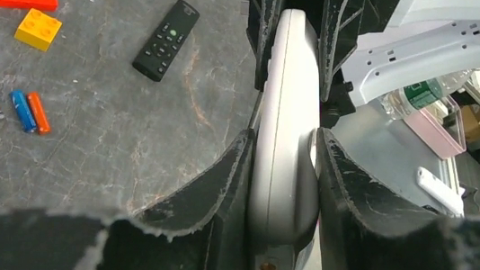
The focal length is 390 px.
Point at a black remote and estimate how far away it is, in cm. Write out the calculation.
Position in the image: (165, 40)
Edge pixels: (154, 31), (180, 48)
Apparent size = √((180 - 154)² + (48 - 31)²) = 31 px
Physical size ≈ 4.0 cm
Depth = focal length × physical size / apparent size = 390 × 4.0 / 31 = 50.3 cm
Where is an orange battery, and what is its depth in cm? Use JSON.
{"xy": [33, 98], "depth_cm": 37.5}
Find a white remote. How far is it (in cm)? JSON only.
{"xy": [431, 184], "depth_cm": 82.3}
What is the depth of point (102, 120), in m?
0.42
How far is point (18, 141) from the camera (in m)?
0.36
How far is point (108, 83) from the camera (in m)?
0.45
